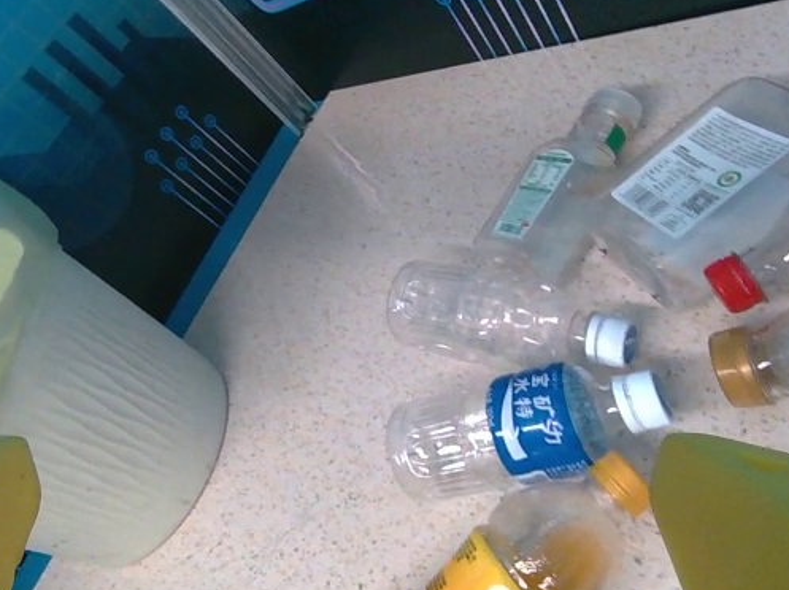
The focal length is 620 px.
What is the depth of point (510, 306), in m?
0.39
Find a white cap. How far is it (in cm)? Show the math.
Pixel: (642, 408)
Opposite edges: (629, 374), (652, 428)
Apparent size = sqrt((652 - 629)**2 + (428 - 374)**2) = 59 px
True size ~ 2.9 cm
Distance = focal length * true size / apparent size = 620 * 2.9 / 59 = 30.5 cm
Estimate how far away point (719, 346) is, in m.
0.31
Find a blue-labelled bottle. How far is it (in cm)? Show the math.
Pixel: (540, 424)
Opposite edges: (391, 461), (661, 396)
Apparent size = sqrt((661 - 391)**2 + (461 - 396)**2) = 278 px
True size ~ 15.6 cm
Distance = focal length * true size / apparent size = 620 * 15.6 / 278 = 34.8 cm
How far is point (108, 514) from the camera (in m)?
0.51
